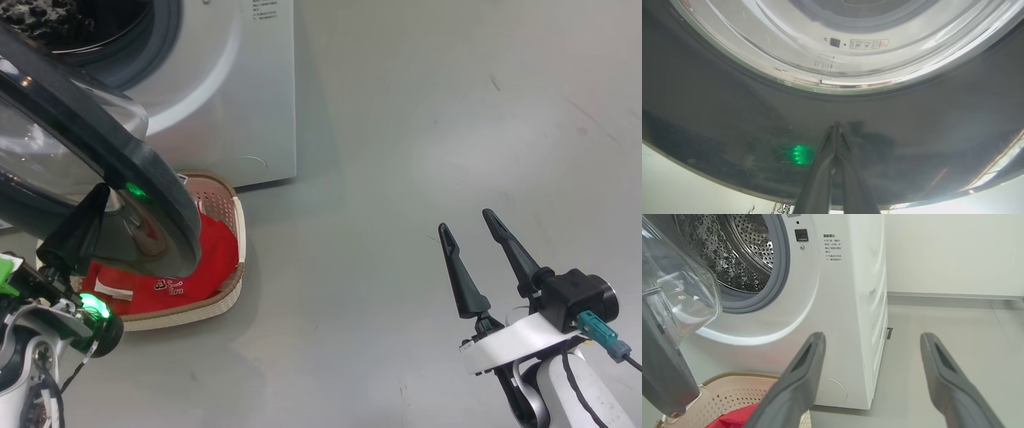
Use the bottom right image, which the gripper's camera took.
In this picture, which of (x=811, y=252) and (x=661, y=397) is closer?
(x=661, y=397)

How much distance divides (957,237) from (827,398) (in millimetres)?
789

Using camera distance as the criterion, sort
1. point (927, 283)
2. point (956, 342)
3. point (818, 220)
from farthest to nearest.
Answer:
1. point (927, 283)
2. point (956, 342)
3. point (818, 220)

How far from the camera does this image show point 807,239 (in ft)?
1.456

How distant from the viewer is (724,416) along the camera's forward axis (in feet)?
1.730

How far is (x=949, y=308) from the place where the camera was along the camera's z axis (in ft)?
3.581

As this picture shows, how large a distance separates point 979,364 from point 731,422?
2.372 ft

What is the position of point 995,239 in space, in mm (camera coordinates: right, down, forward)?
(619, -318, 878)

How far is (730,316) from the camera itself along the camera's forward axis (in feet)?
1.885

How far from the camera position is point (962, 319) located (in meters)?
0.987

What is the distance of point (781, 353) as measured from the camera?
576 millimetres

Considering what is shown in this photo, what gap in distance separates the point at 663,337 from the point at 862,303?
324 millimetres

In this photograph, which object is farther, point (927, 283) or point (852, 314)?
point (927, 283)

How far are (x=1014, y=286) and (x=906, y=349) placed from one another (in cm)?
55.2

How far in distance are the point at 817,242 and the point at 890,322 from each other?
711 millimetres

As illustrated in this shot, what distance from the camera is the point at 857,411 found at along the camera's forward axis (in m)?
0.653

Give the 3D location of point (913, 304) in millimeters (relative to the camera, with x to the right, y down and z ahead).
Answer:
(399, -85, 1184)

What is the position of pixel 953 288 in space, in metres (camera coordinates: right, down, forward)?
(0.527, -0.144, 1.028)

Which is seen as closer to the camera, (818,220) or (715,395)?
(818,220)

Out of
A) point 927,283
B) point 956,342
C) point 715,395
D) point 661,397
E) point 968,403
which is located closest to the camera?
point 968,403

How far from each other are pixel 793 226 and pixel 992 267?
0.867 metres

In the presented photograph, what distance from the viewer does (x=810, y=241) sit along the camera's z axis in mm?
444

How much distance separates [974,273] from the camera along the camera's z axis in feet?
3.174
